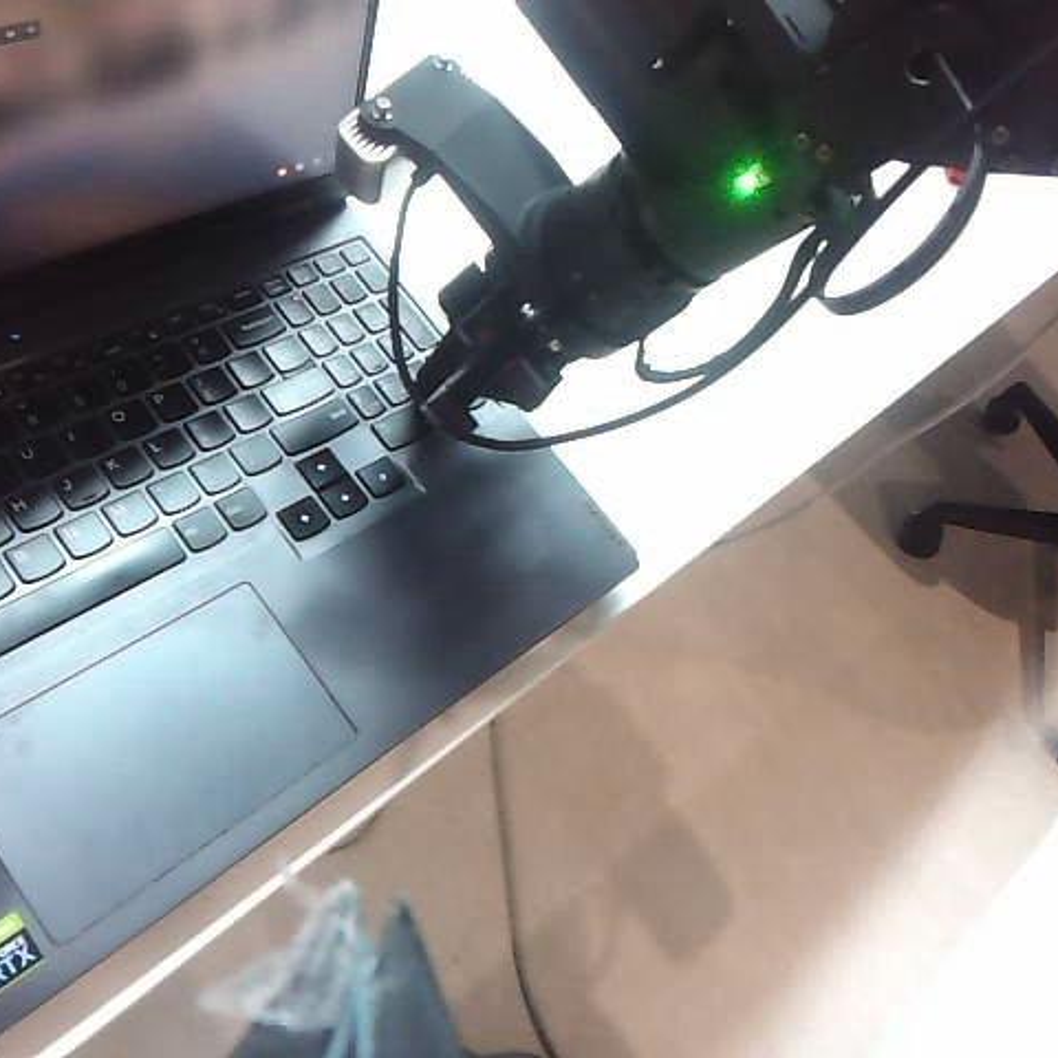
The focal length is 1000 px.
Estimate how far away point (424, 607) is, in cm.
41.1
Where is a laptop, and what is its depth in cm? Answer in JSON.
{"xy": [115, 552], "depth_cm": 38.1}
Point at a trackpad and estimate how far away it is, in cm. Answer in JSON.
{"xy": [100, 783], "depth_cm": 34.1}
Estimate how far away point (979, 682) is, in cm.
150.9
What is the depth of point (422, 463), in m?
0.445
